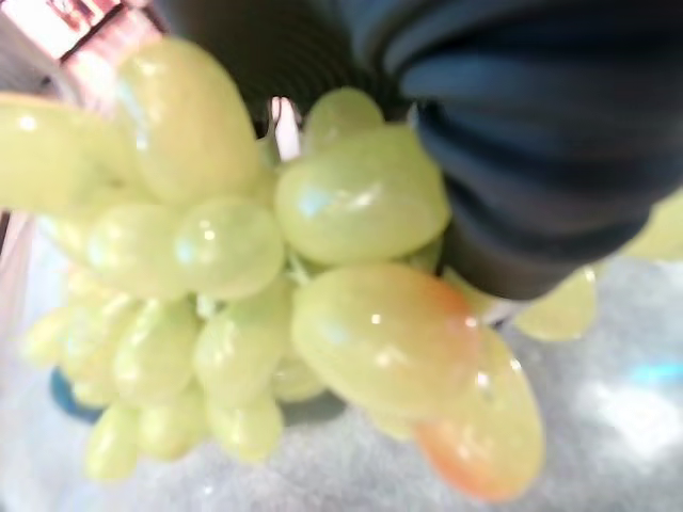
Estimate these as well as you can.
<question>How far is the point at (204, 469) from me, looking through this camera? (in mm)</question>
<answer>586</answer>
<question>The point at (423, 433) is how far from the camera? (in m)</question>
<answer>0.073</answer>
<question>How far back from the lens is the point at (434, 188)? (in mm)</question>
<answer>67</answer>
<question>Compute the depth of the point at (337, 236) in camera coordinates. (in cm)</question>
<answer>6.9</answer>
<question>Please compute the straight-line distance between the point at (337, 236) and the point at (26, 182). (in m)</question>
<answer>0.069</answer>
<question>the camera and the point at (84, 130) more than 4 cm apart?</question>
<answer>Yep</answer>
